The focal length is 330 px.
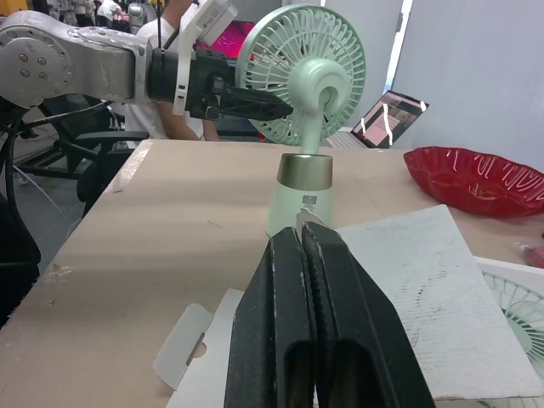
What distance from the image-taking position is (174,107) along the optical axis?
0.319m

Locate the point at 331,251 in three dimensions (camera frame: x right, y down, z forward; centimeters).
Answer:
(1.3, 1.0, 7.5)

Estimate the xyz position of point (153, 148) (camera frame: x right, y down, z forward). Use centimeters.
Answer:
(-25.1, -11.5, 68.8)

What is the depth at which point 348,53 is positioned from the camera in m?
0.369

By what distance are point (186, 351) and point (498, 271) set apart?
0.271m

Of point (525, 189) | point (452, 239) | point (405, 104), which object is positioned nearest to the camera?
point (452, 239)

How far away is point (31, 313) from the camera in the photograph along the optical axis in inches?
11.43

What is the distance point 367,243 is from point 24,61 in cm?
30.7

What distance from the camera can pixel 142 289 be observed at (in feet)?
1.082

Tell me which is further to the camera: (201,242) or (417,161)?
(417,161)

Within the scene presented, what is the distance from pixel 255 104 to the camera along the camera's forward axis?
341mm

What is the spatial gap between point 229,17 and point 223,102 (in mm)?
99

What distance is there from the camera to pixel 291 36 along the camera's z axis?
34.4 centimetres

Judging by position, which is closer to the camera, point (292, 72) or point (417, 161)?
point (292, 72)

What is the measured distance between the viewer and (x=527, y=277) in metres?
0.281

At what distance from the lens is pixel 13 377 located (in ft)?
0.792

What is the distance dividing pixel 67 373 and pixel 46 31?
0.261 metres

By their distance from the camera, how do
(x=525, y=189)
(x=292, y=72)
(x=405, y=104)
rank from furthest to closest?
(x=405, y=104)
(x=525, y=189)
(x=292, y=72)

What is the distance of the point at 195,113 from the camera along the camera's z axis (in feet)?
1.091

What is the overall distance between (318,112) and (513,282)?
240 millimetres

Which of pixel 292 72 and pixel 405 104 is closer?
pixel 292 72

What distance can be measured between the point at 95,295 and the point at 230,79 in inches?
9.91

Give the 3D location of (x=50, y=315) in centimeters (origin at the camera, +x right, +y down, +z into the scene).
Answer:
(-19.8, 9.8, 29.1)
